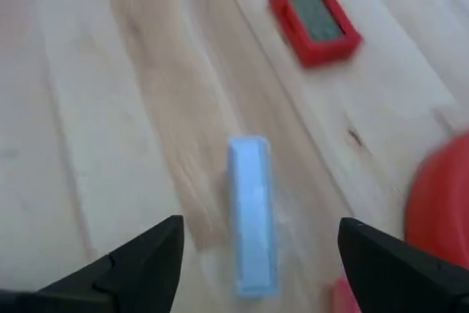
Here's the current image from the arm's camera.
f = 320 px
Q1. how far away is the flat red timer @ 317,26 from the camera in this shot
A) 3 in
B) 2 in
C) 7 in
D) 5 in
A1. C)

Q2. how far away is the small white clock @ 252,215 from the camera in this shot
Answer in inches. A rough figure will do.
A2. 5 in

Q3. What translation, sideways and vertical only, points the jaws at the flat red timer @ 317,26?
A) 2 in left, 3 in up
B) 2 in right, 3 in up
C) 2 in left, 3 in down
D) 2 in right, 3 in down
A3. B)

